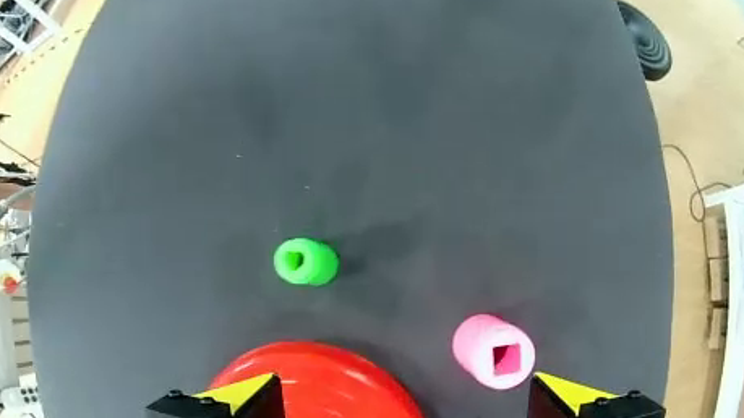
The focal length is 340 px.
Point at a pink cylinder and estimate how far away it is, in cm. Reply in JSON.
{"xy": [504, 360], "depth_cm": 18.4}
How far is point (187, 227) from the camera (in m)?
0.21
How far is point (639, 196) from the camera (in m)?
0.24
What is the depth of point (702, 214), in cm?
104.5
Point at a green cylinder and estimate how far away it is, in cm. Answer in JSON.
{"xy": [302, 261], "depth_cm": 18.0}
